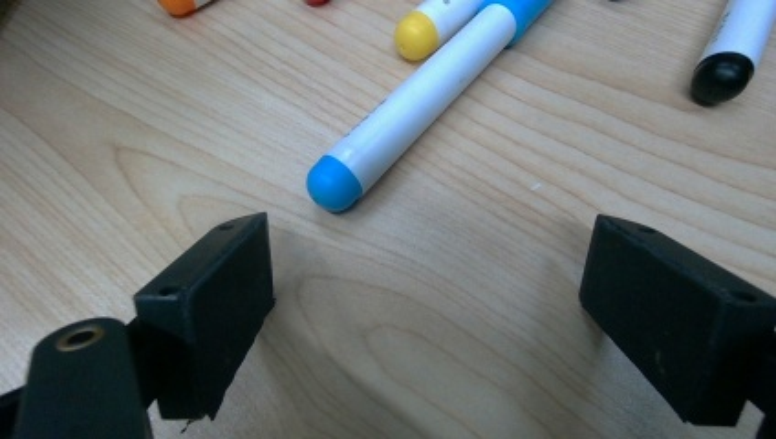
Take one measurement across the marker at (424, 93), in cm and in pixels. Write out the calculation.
Real size ~ 1.4 cm
Endpoints: (408, 77), (442, 111)
Apparent size = sqrt((442 - 408)**2 + (111 - 77)**2) = 48 px
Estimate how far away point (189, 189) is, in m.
0.117
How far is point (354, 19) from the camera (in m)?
0.153
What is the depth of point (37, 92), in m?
0.136
